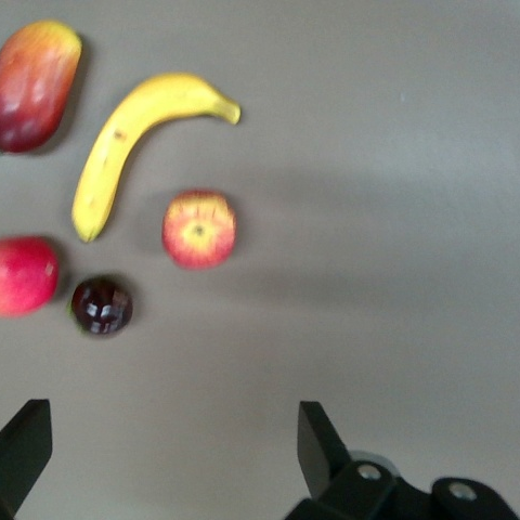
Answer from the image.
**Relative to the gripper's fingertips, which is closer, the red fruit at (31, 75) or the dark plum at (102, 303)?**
the dark plum

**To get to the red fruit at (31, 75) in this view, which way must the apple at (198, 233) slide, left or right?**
left

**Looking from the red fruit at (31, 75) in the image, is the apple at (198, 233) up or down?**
down

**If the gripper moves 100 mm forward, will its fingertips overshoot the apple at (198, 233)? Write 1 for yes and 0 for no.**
0

